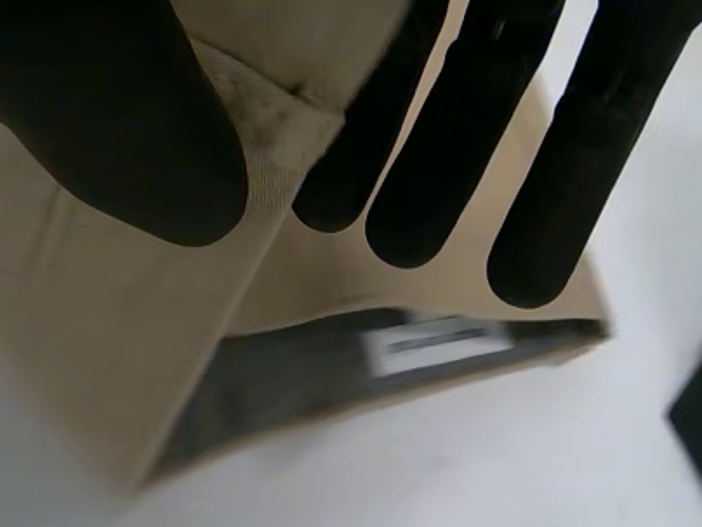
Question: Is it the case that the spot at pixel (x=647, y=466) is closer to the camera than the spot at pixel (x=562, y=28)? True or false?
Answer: true

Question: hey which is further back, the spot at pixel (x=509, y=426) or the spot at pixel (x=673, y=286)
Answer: spot at pixel (x=673, y=286)

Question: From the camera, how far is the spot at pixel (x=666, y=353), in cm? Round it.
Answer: 35

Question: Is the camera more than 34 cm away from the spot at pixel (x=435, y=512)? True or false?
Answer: false

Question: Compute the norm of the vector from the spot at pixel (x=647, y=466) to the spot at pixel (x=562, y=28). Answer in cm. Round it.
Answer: 25

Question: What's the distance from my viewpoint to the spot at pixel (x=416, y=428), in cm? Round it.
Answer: 25

